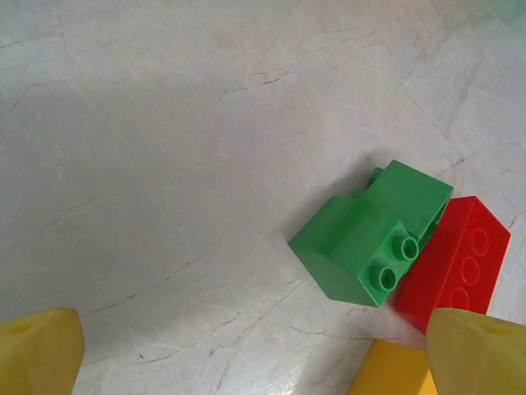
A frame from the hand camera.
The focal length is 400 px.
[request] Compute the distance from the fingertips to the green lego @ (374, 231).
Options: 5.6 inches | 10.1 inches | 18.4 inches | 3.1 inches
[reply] 3.1 inches
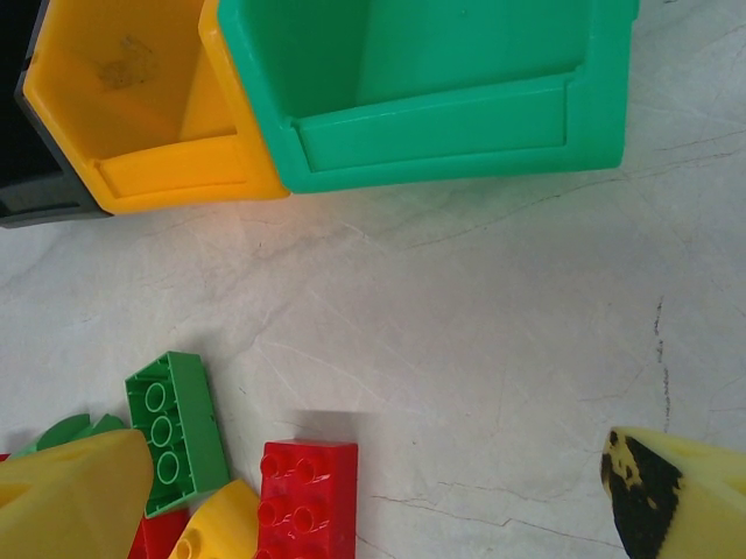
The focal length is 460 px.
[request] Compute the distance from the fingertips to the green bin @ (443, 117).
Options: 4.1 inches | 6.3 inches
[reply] 4.1 inches
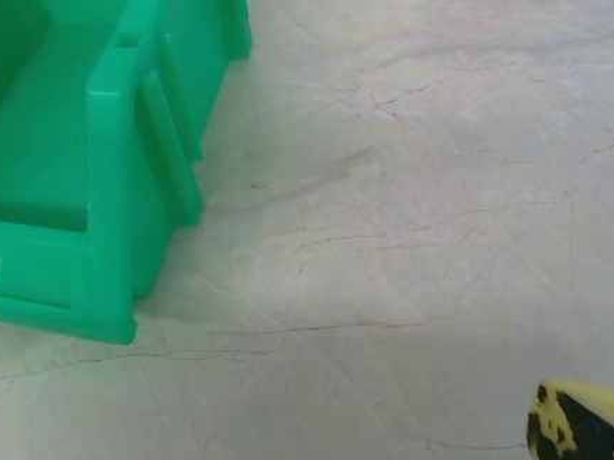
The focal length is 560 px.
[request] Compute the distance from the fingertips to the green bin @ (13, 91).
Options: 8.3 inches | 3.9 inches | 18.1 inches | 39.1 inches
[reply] 8.3 inches
